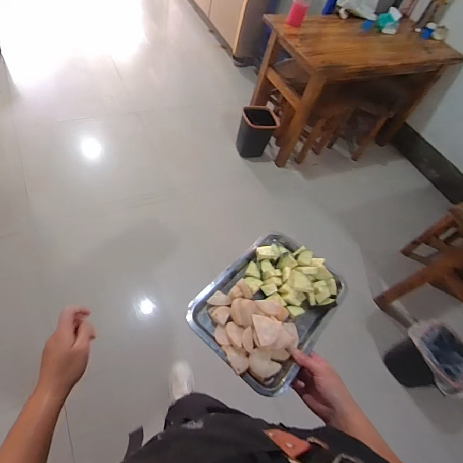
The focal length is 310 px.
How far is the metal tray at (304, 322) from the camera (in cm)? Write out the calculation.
Endpoints: (342, 276), (242, 380)
Physical size ~ 27.0 cm
Size in the image = sqrt((342 - 242)**2 + (380 - 276)**2) = 144 px
Distance from the camera = focal length * physical size / size in the image = 310 * 27.0 / 144 = 58.1 cm
